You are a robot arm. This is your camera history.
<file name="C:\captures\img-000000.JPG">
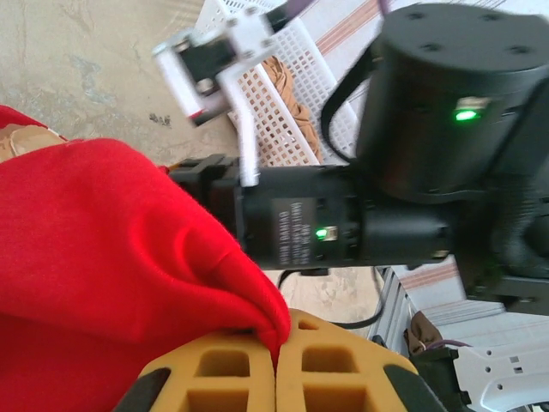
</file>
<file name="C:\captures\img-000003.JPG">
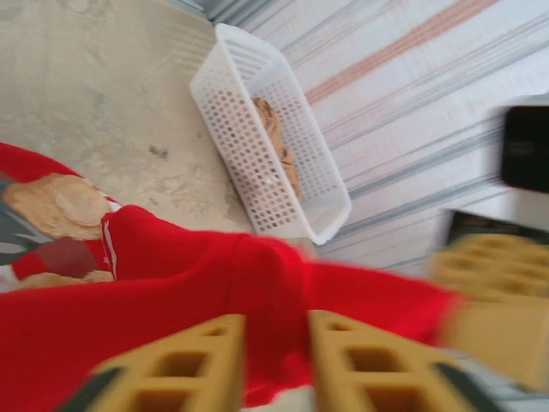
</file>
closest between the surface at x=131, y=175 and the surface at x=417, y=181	The surface at x=131, y=175
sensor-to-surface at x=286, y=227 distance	493 millimetres
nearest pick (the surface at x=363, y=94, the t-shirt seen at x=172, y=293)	The t-shirt seen at x=172, y=293
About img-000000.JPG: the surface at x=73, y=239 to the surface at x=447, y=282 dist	766 millimetres
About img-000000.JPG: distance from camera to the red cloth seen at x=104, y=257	83 millimetres
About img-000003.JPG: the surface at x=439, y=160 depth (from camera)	649 millimetres
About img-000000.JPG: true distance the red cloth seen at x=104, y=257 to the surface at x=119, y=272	6 millimetres
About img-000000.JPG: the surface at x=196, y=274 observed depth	79 millimetres
